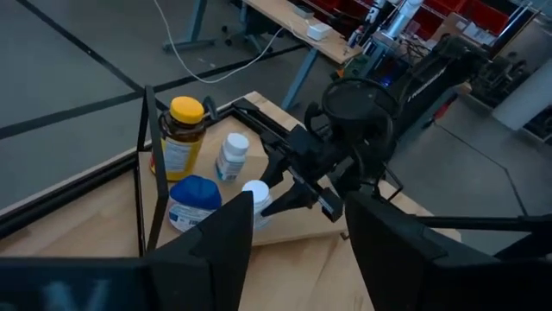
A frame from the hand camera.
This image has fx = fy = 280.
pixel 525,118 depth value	459 cm
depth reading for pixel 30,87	170 cm
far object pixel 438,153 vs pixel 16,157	Pixel 438,153
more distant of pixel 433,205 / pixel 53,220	Pixel 433,205
